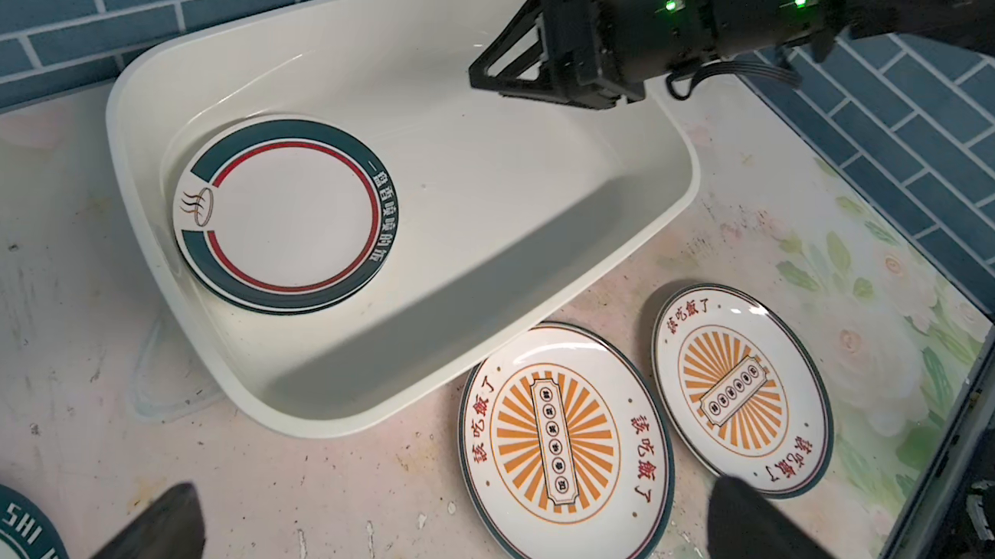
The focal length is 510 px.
the top plate at [285, 192] side relative to gripper (left/right): left
the ringed plate at [561, 432] axial distance ahead of gripper (cm): 23.8
tool tip to the top plate at [285, 192] along axis (cm): 34.3
required lateral move for the ringed plate at [561, 432]: right
